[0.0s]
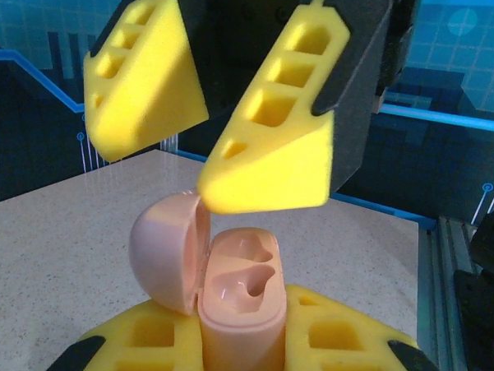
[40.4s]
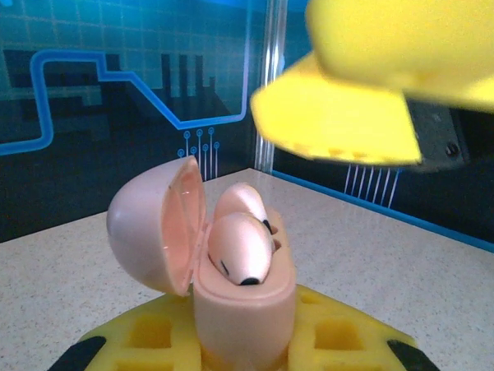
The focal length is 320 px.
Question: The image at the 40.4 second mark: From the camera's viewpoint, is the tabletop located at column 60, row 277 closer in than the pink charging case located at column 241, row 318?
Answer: No

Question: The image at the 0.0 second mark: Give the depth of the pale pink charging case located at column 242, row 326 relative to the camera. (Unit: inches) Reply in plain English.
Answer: Relative to the camera, the pale pink charging case located at column 242, row 326 sits at a depth of 2.5 inches.

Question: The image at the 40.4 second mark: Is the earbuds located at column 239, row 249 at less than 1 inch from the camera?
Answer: No

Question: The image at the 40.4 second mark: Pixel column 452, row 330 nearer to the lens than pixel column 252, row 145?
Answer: Yes

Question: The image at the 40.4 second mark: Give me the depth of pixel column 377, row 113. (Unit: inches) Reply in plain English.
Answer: Along the camera's viewing axis, pixel column 377, row 113 is 4.4 inches out.

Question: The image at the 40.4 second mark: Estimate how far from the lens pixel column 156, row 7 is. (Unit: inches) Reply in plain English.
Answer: Along the camera's viewing axis, pixel column 156, row 7 is 23.3 inches out.

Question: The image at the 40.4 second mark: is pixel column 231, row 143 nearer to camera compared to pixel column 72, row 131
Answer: No

